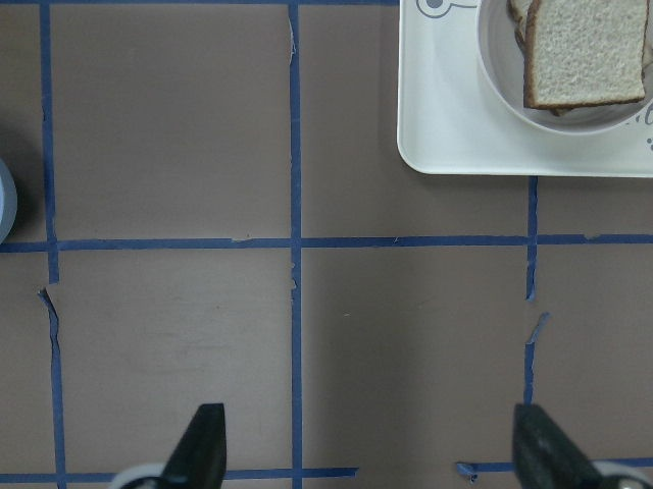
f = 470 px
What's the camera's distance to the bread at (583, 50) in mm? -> 443 millimeters.
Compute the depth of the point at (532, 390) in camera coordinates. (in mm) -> 487 millimeters.
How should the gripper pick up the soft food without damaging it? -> Grip it lightly by its opposite edges so it isn't squashed or torn.
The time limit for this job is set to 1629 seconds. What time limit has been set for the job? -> 1629 seconds
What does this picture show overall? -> A gripper's dark fingers reach over a brown surface marked with a grid of blue tape, with sliced bread in a round dish on a white tray at the upper right.
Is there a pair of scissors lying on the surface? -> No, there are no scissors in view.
